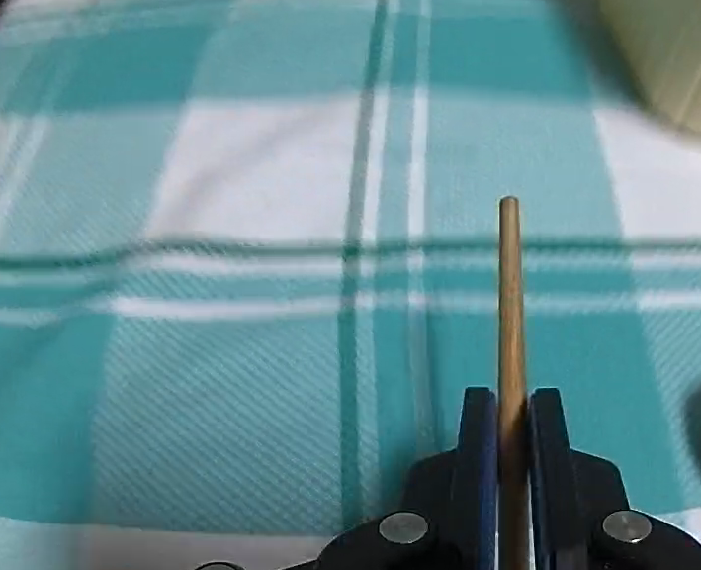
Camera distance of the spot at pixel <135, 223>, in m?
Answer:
0.22 m
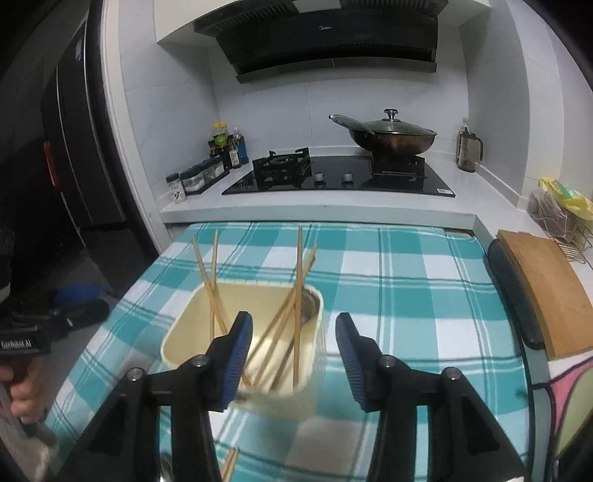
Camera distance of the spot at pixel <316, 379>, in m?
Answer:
0.21 m
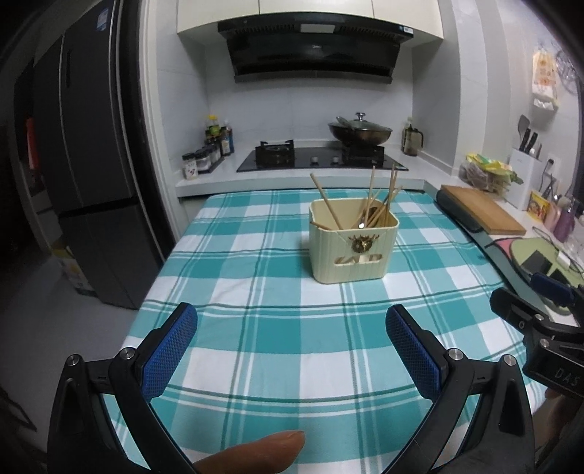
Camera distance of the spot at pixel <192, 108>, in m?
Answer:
0.91 m
